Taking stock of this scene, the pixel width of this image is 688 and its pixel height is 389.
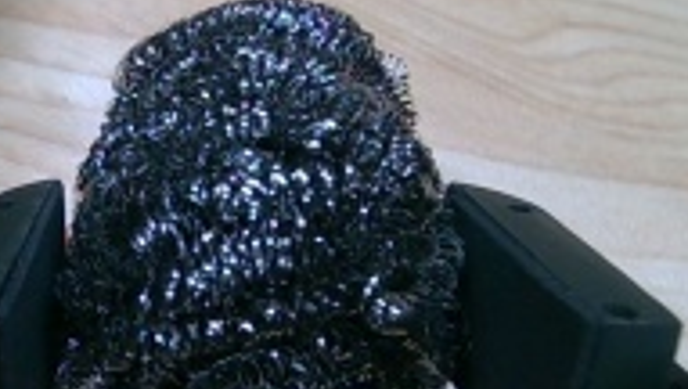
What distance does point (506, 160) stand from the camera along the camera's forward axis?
0.168 meters

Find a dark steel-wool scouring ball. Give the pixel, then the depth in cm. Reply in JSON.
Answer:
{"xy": [257, 271], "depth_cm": 7.5}

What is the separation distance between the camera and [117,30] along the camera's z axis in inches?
6.75

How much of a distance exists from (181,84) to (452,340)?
0.041 meters

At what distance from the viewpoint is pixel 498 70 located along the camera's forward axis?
0.178 m

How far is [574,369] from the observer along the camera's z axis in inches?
3.04

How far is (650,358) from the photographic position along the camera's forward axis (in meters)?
0.077

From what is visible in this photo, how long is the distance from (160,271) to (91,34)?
0.366 ft

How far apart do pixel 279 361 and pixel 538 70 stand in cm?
12.2

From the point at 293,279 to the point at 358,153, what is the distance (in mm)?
15

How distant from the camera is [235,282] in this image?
0.074 metres

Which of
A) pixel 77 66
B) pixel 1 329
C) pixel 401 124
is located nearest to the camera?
pixel 1 329

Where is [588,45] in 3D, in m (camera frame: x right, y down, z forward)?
(0.052, -0.032, 0.184)

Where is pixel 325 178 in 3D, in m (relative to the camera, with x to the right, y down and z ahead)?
(-0.002, -0.002, 0.080)

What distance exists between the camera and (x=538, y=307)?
0.272 ft

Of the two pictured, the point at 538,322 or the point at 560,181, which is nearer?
the point at 538,322

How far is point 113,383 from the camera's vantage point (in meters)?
0.076

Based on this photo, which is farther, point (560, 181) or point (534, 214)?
point (560, 181)
